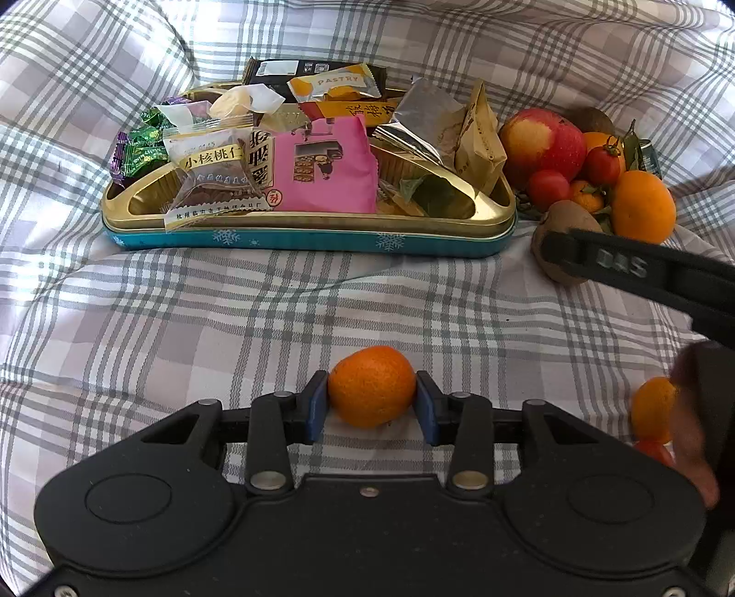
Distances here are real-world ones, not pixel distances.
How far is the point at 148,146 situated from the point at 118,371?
0.17m

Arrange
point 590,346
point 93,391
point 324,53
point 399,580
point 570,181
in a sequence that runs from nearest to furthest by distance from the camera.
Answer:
point 399,580
point 93,391
point 590,346
point 570,181
point 324,53

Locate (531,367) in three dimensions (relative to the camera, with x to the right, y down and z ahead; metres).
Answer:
(0.094, 0.040, 0.183)

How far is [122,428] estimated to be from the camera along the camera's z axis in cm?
13.3

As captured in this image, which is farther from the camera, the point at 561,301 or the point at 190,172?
the point at 561,301

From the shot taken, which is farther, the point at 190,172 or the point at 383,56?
the point at 383,56

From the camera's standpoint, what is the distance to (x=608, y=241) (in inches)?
4.05

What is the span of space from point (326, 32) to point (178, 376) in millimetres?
333

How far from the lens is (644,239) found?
0.721 ft

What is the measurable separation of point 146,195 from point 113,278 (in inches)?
2.37

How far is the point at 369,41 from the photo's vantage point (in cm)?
27.8

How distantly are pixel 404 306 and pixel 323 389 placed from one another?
82mm

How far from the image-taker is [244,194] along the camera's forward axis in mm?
186

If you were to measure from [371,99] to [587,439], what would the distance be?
0.29 meters

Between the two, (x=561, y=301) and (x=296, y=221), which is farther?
(x=561, y=301)

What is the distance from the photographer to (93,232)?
0.632 ft

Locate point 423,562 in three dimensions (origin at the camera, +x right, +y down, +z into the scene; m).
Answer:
(0.008, 0.040, 0.041)

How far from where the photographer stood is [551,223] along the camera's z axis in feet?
0.67

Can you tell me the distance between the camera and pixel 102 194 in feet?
0.67

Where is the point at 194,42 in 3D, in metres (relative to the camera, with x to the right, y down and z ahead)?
(-0.185, -0.271, 0.247)

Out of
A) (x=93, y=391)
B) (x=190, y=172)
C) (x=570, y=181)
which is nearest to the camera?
(x=93, y=391)

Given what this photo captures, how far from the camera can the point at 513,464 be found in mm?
148

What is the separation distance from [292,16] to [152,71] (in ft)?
0.49
